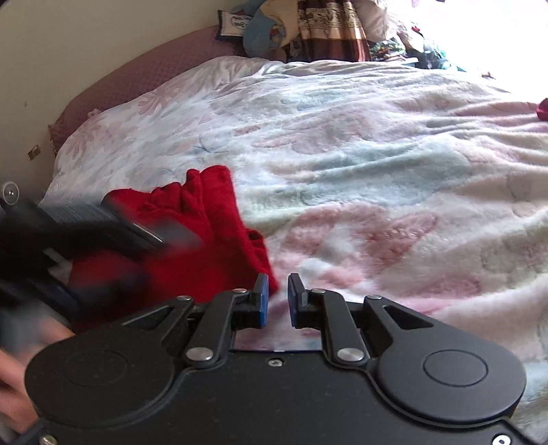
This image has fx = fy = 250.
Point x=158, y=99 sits 135.5cm from the camera.
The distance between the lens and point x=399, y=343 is 5.6cm.
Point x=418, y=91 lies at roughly 42.1cm from the camera.
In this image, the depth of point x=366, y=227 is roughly 20.3cm.
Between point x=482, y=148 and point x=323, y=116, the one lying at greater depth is point x=323, y=116.
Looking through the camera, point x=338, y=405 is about 4.0cm away.
